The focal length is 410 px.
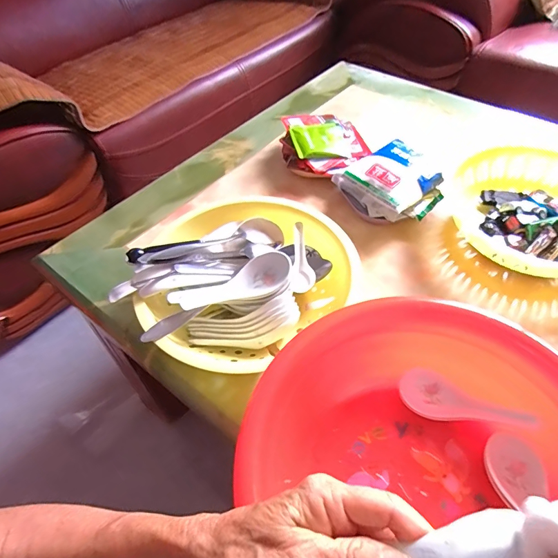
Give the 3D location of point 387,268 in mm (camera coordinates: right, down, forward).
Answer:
(146, -13, 547)

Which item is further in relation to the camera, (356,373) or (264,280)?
(264,280)

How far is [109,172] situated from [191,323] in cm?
68.4

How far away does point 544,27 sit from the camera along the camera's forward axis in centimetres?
124.7

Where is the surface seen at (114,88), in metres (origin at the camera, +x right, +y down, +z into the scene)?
(-0.423, -0.489, 1.049)

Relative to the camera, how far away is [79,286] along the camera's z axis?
55.3 centimetres

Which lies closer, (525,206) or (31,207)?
(525,206)

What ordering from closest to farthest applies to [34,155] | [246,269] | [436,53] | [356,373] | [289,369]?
[289,369]
[356,373]
[246,269]
[34,155]
[436,53]

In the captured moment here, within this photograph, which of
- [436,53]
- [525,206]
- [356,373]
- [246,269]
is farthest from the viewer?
[436,53]

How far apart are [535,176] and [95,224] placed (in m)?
0.668

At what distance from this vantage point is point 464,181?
0.604 meters

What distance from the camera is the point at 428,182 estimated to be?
0.583 meters

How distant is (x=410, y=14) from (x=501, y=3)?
0.305 metres

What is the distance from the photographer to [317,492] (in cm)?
22.5

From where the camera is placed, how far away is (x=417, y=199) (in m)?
0.570

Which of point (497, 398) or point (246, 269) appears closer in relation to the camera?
point (497, 398)

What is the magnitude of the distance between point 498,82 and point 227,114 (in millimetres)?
788

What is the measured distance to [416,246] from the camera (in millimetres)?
565

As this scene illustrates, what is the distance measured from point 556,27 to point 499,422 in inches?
53.75

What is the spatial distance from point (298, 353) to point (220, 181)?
1.325 ft

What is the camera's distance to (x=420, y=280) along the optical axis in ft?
1.764

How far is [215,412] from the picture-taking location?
17.26 inches

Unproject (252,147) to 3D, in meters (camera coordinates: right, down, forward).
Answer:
(-0.048, -0.240, 0.744)
